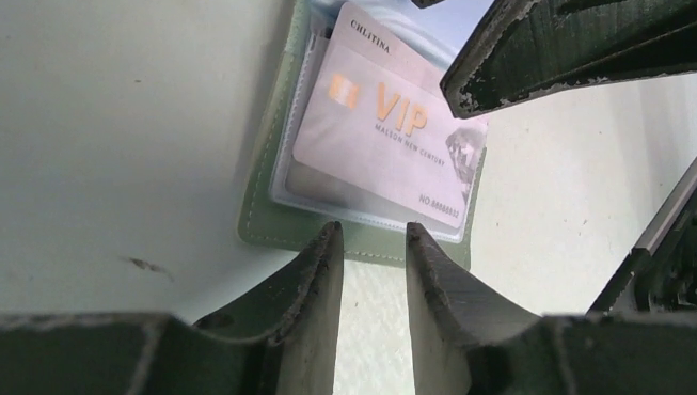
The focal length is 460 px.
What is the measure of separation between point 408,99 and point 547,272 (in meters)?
0.146

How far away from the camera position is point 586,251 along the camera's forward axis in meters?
0.278

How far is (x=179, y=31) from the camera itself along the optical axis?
125 mm

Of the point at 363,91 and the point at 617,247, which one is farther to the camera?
the point at 617,247

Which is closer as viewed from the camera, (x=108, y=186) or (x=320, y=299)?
(x=320, y=299)

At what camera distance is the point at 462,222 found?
0.191 m

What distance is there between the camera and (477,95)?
11.1cm

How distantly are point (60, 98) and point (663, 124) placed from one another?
0.397 m

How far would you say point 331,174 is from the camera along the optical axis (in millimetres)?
149

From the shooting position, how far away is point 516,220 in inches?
8.99

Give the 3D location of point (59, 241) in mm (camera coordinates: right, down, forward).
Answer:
(-68, 10, 113)

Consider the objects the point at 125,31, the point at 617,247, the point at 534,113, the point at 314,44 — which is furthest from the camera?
the point at 617,247

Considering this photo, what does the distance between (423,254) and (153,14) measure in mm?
93

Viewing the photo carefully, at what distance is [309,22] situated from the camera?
0.146 m

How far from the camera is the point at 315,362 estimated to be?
0.282 ft

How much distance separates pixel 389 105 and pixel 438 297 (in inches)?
3.52

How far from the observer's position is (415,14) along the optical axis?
0.162 metres

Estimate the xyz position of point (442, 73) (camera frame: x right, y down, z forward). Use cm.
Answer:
(3.7, -4.8, 17.3)

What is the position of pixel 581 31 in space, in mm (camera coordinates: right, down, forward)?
(52, -37, 98)

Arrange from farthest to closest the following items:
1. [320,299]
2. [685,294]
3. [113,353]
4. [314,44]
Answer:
[685,294] → [314,44] → [320,299] → [113,353]

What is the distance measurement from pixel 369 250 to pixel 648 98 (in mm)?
283

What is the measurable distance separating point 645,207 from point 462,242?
0.219 meters

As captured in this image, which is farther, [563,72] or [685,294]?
[685,294]
